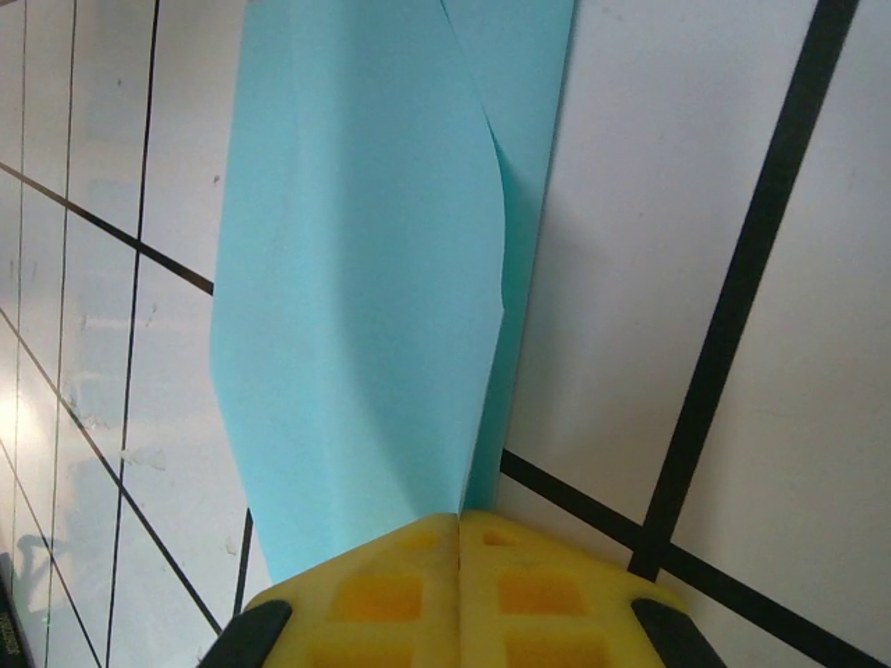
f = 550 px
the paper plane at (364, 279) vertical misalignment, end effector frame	1.4 inches up
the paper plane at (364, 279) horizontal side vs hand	left
